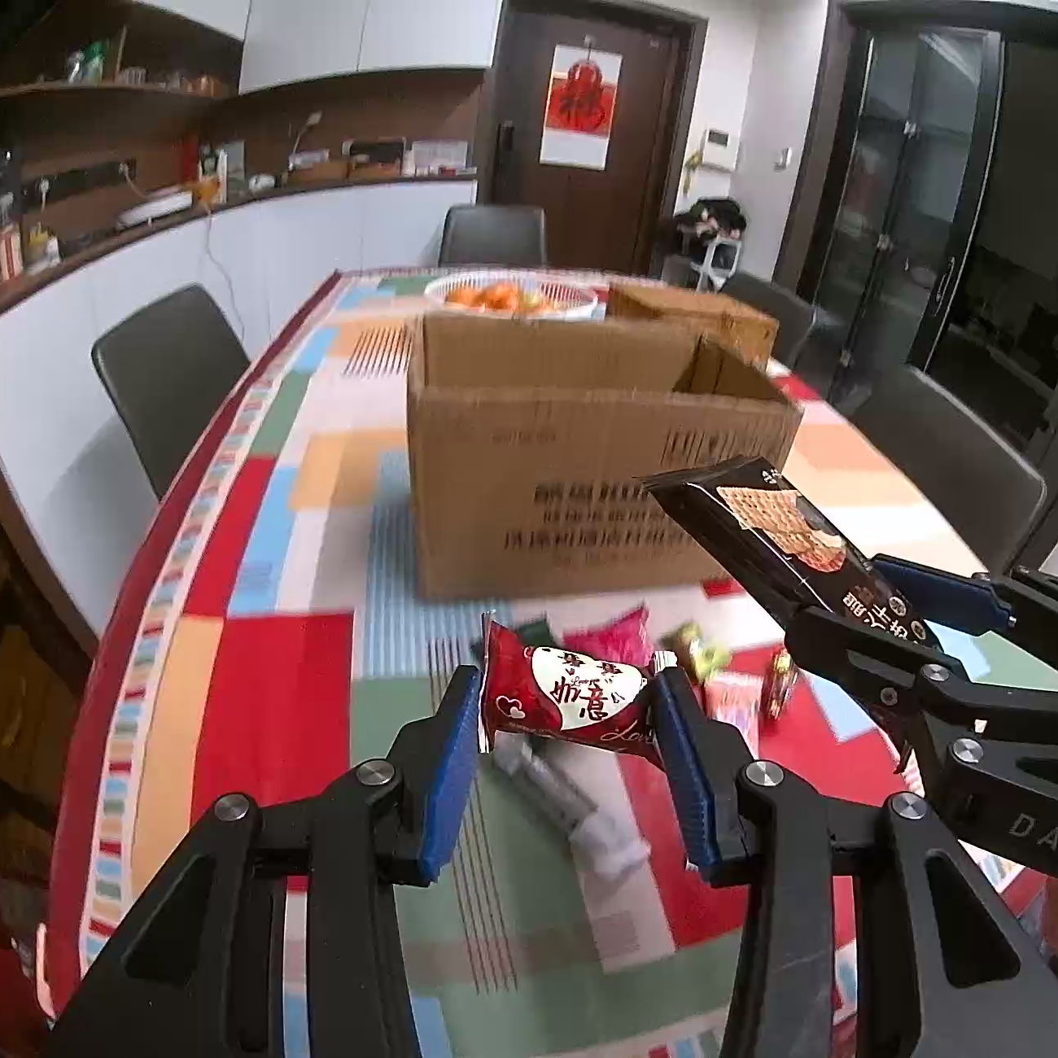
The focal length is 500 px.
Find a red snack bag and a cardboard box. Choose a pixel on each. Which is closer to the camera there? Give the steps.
Red snack bag: at (554, 692), depth: about 11.5 cm
Cardboard box: at (535, 427), depth: about 25.0 cm
Depths: 11.5 < 25.0
Closer: red snack bag
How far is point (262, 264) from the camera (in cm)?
149.7
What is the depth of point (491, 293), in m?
0.67
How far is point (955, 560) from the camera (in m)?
0.46
